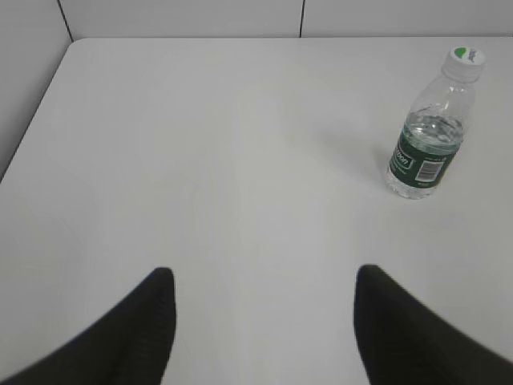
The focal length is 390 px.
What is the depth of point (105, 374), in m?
0.071
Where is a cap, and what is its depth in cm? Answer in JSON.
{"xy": [463, 64], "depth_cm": 34.4}
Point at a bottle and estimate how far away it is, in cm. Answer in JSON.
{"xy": [430, 140], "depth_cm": 37.6}
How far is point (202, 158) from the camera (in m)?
0.472
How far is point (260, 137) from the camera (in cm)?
49.9
